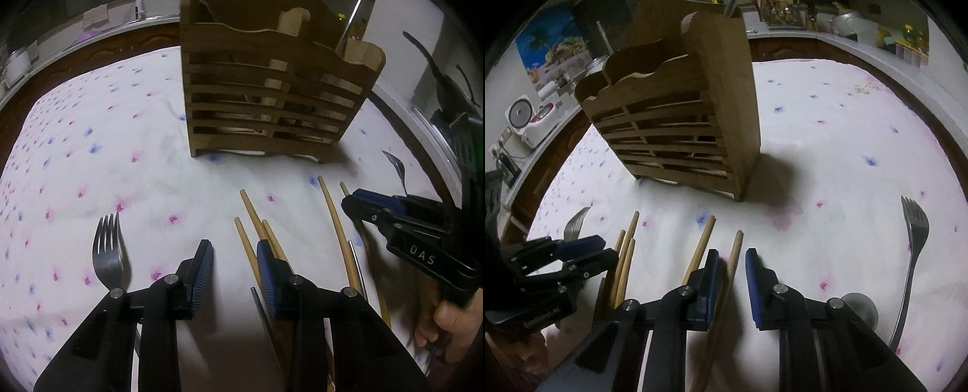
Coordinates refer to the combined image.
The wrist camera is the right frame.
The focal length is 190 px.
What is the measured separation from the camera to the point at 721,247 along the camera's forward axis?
0.439 feet

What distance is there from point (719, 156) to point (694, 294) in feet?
0.284

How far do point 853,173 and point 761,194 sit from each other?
0.090 meters

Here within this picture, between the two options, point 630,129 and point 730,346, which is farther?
point 630,129

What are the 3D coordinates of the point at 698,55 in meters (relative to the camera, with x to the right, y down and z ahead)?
(-0.014, -0.068, 0.062)

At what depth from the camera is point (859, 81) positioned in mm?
241

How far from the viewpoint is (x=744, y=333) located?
0.097 metres

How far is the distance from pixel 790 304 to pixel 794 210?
8.2cm

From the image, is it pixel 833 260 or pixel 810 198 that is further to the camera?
pixel 810 198

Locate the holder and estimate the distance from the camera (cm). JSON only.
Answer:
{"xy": [681, 120], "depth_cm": 10.3}

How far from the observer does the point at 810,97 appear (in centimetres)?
22.7

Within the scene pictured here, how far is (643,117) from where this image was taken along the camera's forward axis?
0.108 meters

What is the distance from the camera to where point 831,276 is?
104 millimetres

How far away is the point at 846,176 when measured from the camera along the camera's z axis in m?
0.142

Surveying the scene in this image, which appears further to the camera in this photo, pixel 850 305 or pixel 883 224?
pixel 883 224

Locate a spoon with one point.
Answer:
(859, 311)

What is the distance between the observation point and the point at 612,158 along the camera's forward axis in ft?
0.818

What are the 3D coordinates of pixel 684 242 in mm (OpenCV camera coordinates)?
(-36, 28, 142)

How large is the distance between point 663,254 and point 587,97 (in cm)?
16.6
